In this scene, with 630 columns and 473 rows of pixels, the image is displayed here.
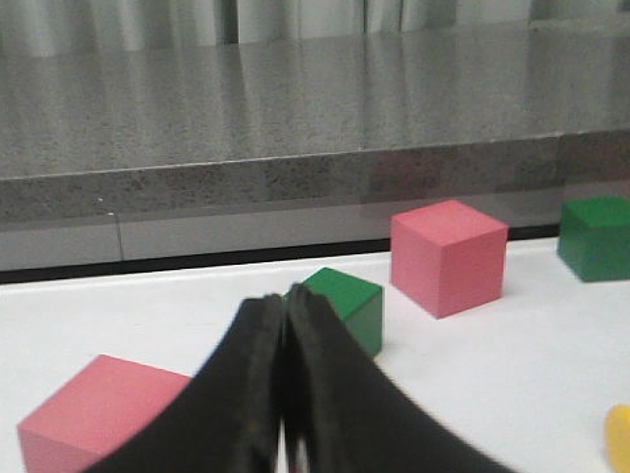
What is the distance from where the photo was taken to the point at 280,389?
10.5 centimetres

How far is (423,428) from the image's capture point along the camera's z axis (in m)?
0.073

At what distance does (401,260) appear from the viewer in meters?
0.491

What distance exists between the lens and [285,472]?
291 millimetres

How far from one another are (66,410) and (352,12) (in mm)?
862

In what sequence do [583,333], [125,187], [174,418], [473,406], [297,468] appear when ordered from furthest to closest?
[125,187], [583,333], [473,406], [297,468], [174,418]

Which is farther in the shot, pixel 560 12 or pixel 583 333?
pixel 560 12

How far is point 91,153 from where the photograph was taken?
0.532 m

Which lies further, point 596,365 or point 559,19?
point 559,19

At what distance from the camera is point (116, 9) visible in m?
0.997

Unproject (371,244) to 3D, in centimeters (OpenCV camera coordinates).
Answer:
(4.8, 0.7, 56.1)

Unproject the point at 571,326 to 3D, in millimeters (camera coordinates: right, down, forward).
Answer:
(174, 60, 460)

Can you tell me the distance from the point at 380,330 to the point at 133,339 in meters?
0.170

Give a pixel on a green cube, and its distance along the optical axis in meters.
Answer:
(351,306), 0.402 meters

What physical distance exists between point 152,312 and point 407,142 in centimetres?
24.1

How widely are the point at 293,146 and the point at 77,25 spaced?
0.644m

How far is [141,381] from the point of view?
12.23 inches

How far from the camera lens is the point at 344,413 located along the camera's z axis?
76 mm
